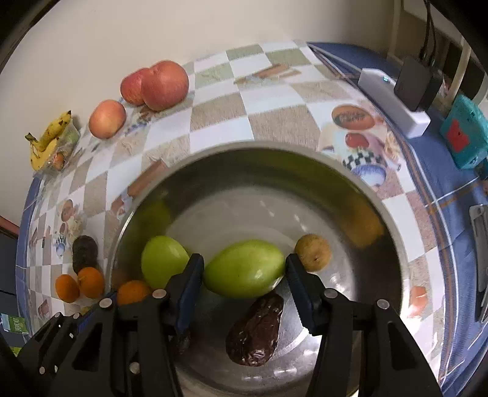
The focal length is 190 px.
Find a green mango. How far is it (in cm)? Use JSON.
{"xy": [248, 269], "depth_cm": 10.2}
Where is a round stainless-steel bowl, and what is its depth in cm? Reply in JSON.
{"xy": [277, 193], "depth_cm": 15.2}
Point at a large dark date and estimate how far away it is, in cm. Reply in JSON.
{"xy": [251, 341], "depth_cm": 9.5}
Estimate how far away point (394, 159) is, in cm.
13.9
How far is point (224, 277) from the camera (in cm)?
10.5
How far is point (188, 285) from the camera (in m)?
0.089
